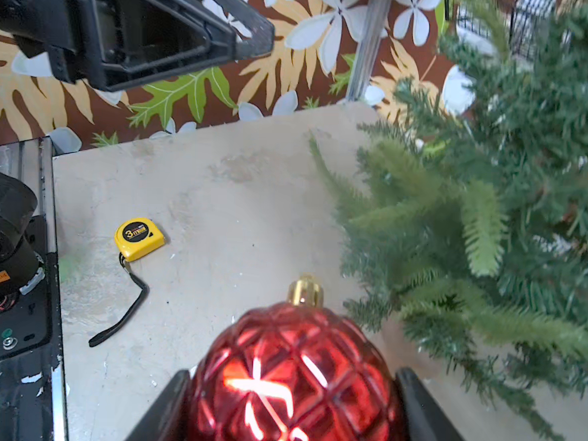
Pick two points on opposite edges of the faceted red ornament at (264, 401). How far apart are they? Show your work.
Real size ~ 4.8 cm
Edge pixels: (189, 401), (399, 401)
Size in the image = 399 - 189 = 210 px
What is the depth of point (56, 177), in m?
0.575
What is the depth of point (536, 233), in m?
0.220
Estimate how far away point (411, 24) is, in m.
0.750
